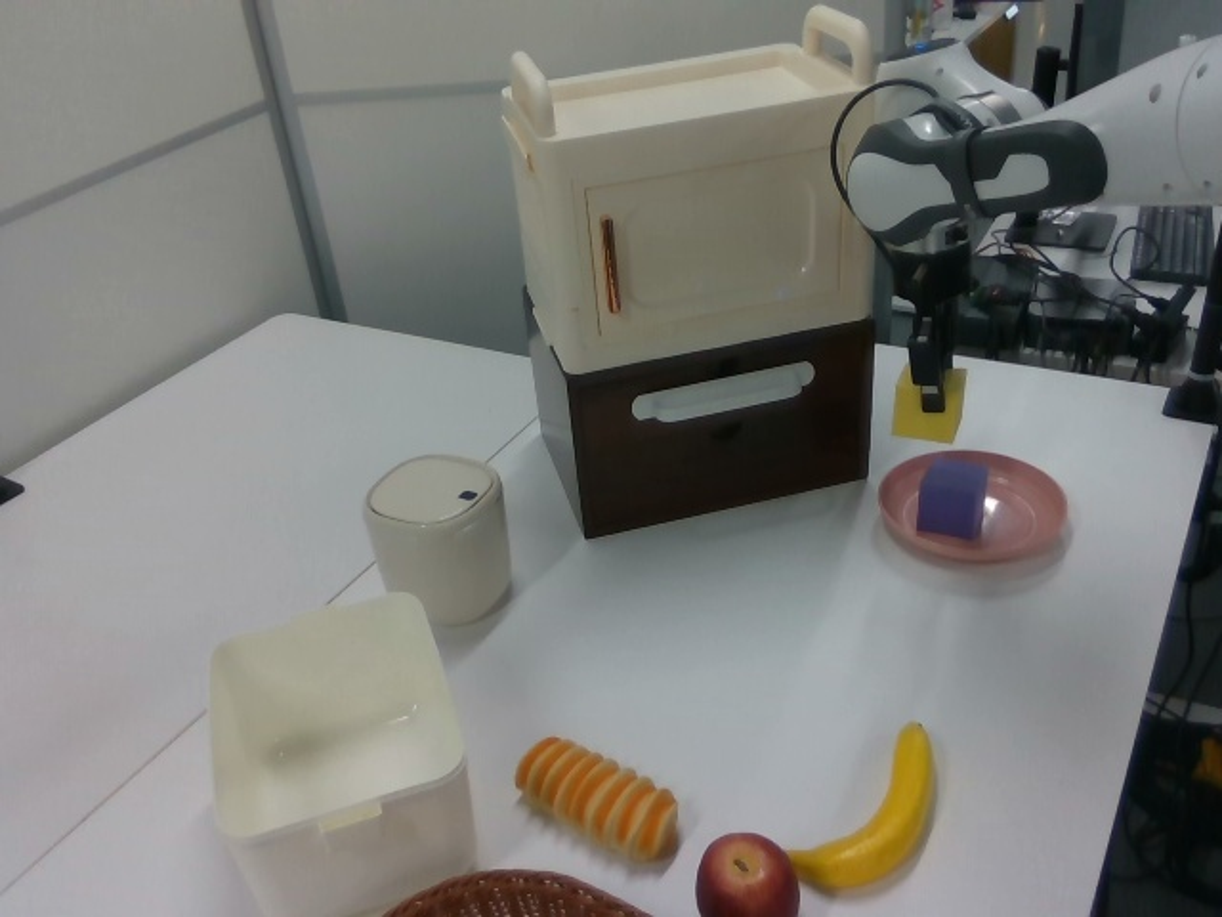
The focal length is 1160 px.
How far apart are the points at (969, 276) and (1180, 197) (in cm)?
34.9
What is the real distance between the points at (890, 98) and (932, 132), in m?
0.112
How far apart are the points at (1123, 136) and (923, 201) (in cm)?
17.4
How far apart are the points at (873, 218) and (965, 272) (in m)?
0.192
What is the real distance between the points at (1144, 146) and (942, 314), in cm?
38.4
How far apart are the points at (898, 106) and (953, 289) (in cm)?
18.9
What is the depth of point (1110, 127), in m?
0.781
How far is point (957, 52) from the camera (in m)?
1.008
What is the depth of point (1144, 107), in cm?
76.4
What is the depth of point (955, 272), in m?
1.111
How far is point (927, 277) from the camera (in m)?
1.112
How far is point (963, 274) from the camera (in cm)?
111.6
